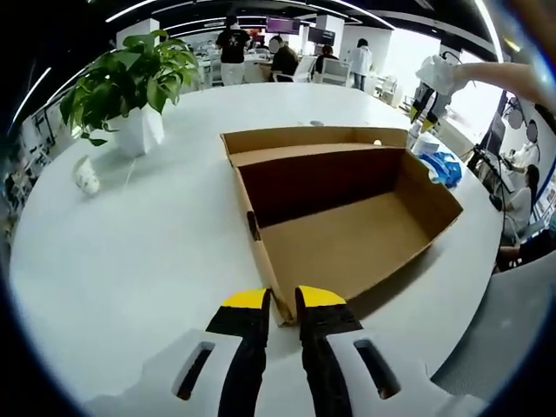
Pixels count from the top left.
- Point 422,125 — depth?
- Roughly 31.1 centimeters from the viewpoint.
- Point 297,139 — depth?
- Roughly 35.1 centimeters from the viewpoint.
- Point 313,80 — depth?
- Roughly 245.0 centimeters from the viewpoint.
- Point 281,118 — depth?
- Roughly 48.4 centimeters from the viewpoint.
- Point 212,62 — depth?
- Roughly 195.9 centimeters from the viewpoint.
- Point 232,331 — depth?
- Roughly 6.3 centimeters from the viewpoint.
